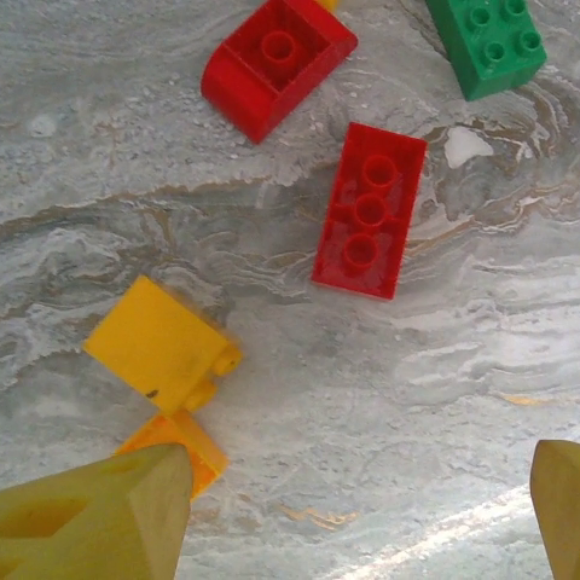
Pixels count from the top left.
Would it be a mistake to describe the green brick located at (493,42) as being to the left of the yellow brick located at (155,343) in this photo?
yes
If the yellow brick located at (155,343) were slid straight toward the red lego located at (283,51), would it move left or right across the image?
right
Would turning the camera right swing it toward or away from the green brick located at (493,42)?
toward
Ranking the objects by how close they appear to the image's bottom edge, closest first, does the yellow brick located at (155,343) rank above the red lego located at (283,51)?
yes
